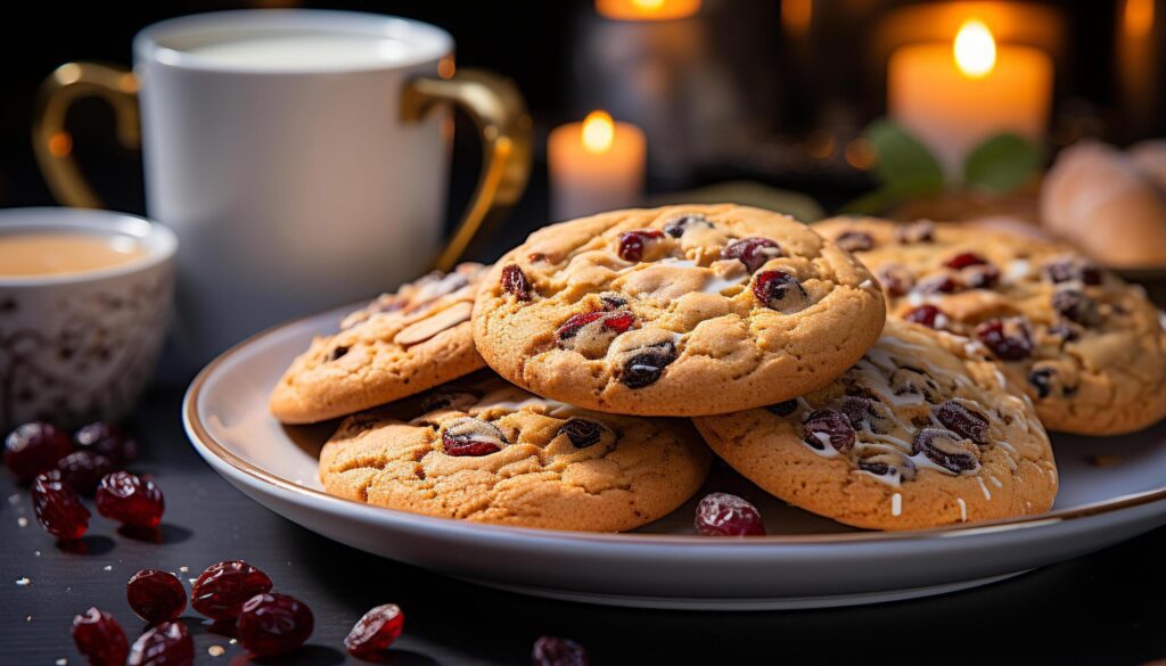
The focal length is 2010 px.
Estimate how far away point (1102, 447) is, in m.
0.471
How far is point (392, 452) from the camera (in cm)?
43.1
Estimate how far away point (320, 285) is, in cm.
55.3
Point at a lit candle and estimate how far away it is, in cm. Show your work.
Location: (969, 92)
Opposite edges: (888, 98), (1052, 87)
Span in the image = sqrt((1052 - 888)**2 + (98 - 87)**2) = 164 px
Physical span ~ 5.9 cm
Distance = focal length * physical span / span in the image = 2010 * 5.9 / 164 = 72.3 cm
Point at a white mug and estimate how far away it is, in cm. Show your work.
Location: (293, 156)
Opposite edges: (38, 156), (527, 156)
Span in the image = 527 - 38 = 489 px
Physical span ~ 13.4 cm
Distance = focal length * physical span / span in the image = 2010 * 13.4 / 489 = 55.1 cm
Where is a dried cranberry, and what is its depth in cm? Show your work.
Location: (227, 588)
Opposite edges: (190, 603), (265, 574)
Span in the image = sqrt((265 - 190)**2 + (603 - 574)**2) = 80 px
Physical span ~ 1.7 cm
Distance = focal length * physical span / span in the image = 2010 * 1.7 / 80 = 42.7 cm
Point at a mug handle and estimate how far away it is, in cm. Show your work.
Location: (494, 137)
Opposite edges: (452, 268), (469, 68)
Span in the image = sqrt((469 - 452)**2 + (268 - 68)**2) = 201 px
Physical span ~ 5.5 cm
Distance = focal length * physical span / span in the image = 2010 * 5.5 / 201 = 55.0 cm
